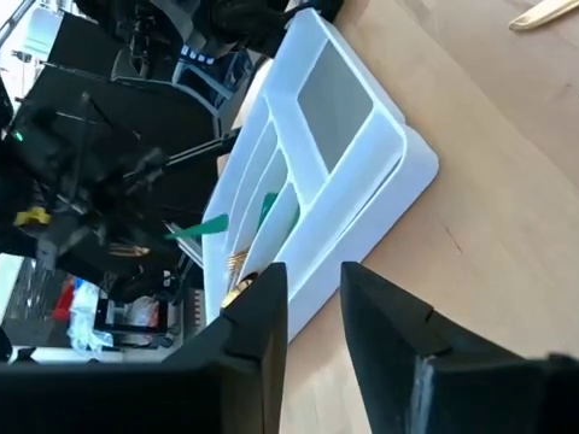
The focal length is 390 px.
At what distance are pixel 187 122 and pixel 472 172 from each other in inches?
149.03

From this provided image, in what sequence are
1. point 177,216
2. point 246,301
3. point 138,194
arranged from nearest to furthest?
1. point 246,301
2. point 138,194
3. point 177,216

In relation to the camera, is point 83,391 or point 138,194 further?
point 138,194

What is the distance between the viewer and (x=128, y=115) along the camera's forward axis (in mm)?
3586

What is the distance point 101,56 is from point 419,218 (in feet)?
14.222

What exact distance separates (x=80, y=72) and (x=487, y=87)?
4.152 meters

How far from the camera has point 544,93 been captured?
0.232 meters

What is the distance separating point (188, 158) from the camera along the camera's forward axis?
2.001 feet

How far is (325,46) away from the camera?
0.484 metres

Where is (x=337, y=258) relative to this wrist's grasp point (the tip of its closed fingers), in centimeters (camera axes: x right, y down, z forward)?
(3.3, 1.7, 22.6)

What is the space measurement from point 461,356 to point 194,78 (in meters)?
2.436

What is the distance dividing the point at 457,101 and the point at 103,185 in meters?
0.342

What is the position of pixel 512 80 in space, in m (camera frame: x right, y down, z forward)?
(0.141, -0.087, 0.253)

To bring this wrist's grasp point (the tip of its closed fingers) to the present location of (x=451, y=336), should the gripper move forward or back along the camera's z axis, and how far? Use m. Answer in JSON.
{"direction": "back", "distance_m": 0.044}

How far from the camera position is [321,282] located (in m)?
0.356

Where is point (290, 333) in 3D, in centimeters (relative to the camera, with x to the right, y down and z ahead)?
(0.0, 12.1, 41.2)

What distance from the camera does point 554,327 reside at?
8.01 inches

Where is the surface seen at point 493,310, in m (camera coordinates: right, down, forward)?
(0.119, 0.055, 0.234)

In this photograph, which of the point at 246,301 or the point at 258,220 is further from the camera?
the point at 258,220

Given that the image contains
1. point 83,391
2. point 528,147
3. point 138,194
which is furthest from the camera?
point 138,194

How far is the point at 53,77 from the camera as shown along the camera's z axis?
3.495m

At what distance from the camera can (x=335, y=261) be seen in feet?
1.108

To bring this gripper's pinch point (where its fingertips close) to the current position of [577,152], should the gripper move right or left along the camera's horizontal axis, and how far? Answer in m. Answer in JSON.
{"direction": "right", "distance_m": 0.144}

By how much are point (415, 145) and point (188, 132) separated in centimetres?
371.7

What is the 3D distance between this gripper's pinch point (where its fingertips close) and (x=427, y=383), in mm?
53

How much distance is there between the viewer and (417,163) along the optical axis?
0.896 ft

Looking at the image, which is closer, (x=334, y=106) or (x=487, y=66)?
(x=487, y=66)
